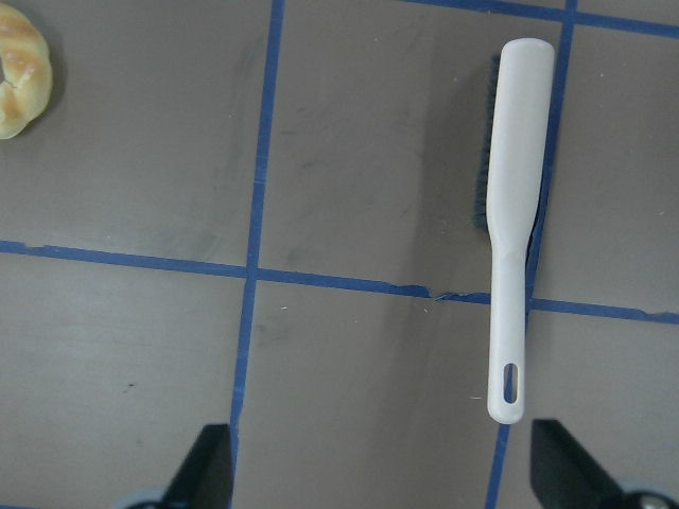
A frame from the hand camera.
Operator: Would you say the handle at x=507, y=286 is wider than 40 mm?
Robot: No
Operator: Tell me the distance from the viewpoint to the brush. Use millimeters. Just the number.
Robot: 359
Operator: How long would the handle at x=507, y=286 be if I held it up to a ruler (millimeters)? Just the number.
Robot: 122
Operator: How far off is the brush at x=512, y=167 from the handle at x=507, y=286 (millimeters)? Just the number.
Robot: 88
